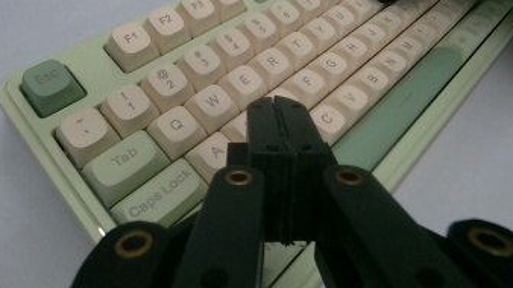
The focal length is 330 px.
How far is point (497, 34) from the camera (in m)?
0.208
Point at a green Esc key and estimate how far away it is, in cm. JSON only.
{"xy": [52, 88], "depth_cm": 12.7}
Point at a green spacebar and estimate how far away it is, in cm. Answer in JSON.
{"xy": [360, 149], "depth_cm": 14.0}
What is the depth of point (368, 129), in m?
0.147
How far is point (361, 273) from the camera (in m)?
0.052
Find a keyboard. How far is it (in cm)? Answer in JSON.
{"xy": [125, 108], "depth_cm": 13.0}
